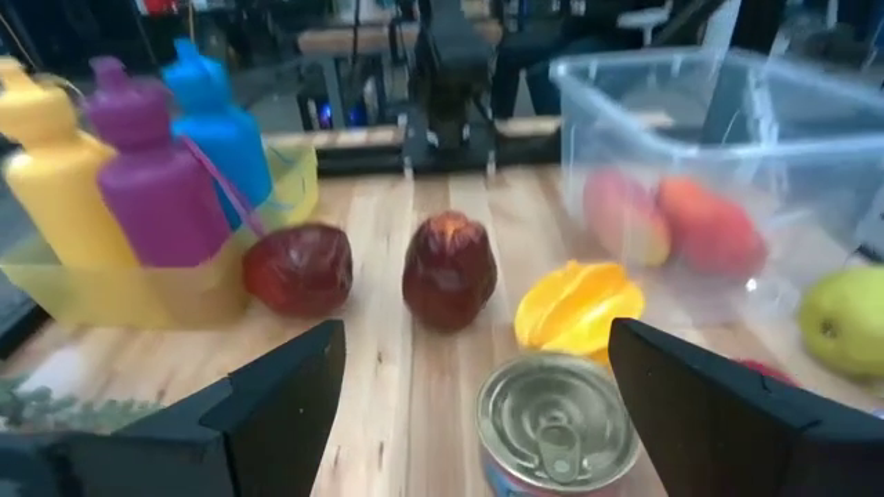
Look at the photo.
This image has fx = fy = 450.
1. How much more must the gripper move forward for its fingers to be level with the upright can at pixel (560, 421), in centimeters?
9.2 centimeters
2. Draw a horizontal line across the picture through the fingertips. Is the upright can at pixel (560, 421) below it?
yes
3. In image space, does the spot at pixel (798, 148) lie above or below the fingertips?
above
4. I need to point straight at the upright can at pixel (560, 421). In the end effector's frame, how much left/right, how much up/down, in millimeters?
right: 49 millimeters, then down: 107 millimeters
